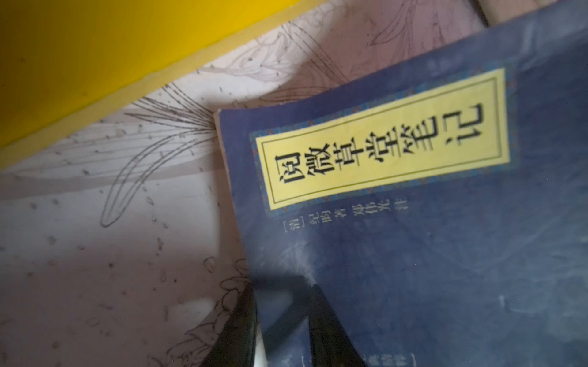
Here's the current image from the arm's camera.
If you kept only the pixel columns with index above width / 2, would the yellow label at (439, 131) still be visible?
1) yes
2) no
1
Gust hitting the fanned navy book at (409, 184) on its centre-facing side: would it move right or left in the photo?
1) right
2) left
1
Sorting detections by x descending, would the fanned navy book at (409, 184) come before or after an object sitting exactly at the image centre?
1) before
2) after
1
